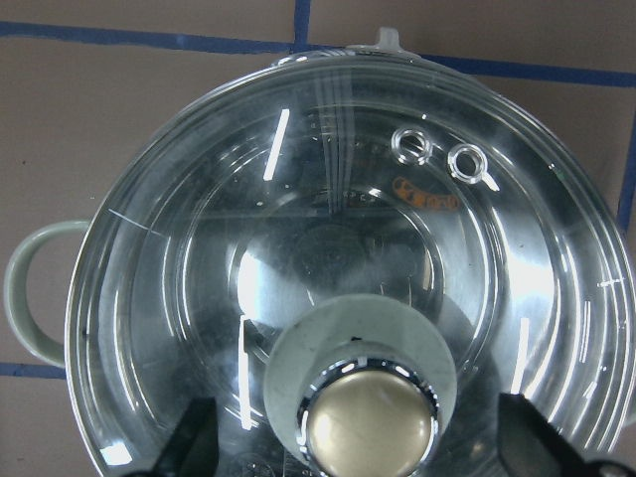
Prompt: Find the distance between the spot at 34,412 and the camera. Give it in centimetres.
Response: 34.1 cm

Prompt: Find the distance between the spot at 40,113 and the camera. Give it in centimetres.
Response: 30.7 cm

Prompt: Find the distance between the spot at 456,64 and the camera. Give it in centimetres.
Response: 31.0 cm

Prompt: Find the distance between the spot at 165,459 and the camera. Give it in centimetres.
Response: 11.0 cm

Prompt: Find the distance between the spot at 15,116 and the camera. Give it in centimetres.
Response: 30.7 cm

Prompt: Find the distance between the spot at 207,143 and the camera. Give it in centimetres.
Response: 19.4 cm

